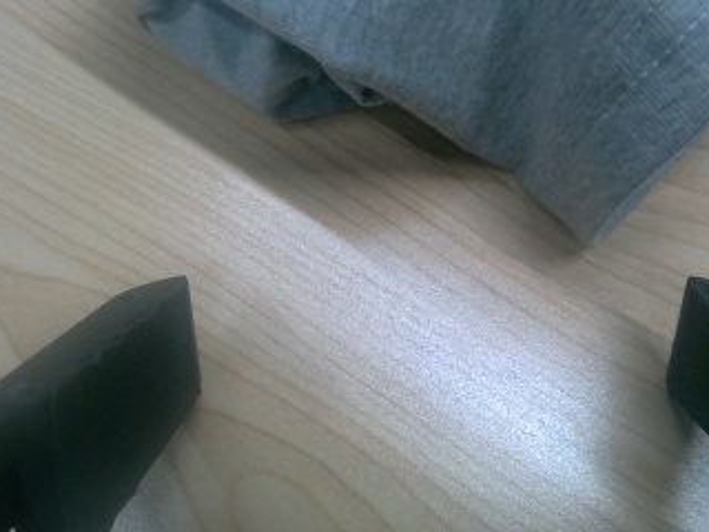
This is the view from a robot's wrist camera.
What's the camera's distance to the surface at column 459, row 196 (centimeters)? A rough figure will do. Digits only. 11
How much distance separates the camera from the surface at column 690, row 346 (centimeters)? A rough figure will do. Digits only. 7
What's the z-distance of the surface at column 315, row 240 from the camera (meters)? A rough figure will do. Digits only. 0.11
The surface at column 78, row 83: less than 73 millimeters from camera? No
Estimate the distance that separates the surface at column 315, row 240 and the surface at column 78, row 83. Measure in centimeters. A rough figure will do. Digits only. 9
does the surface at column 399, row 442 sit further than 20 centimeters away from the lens No
